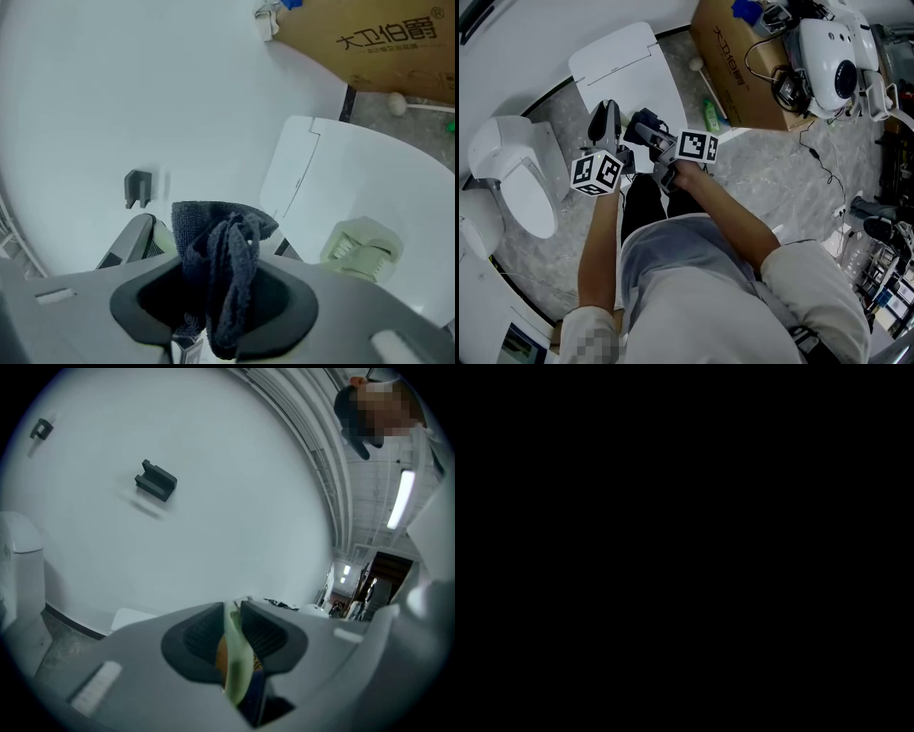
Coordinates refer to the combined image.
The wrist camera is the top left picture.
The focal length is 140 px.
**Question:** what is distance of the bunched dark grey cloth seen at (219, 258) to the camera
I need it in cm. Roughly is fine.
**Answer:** 8 centimetres or so.

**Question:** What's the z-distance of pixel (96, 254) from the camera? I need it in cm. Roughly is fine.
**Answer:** Depth: 79 centimetres.

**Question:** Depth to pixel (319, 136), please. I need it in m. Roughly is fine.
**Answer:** Approximately 0.39 metres.

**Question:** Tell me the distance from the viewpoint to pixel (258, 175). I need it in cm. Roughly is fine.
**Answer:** About 75 centimetres.

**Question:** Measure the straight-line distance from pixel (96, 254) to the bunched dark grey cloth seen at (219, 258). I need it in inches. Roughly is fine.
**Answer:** It's about 53 inches.

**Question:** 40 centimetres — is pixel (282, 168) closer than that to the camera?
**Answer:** no

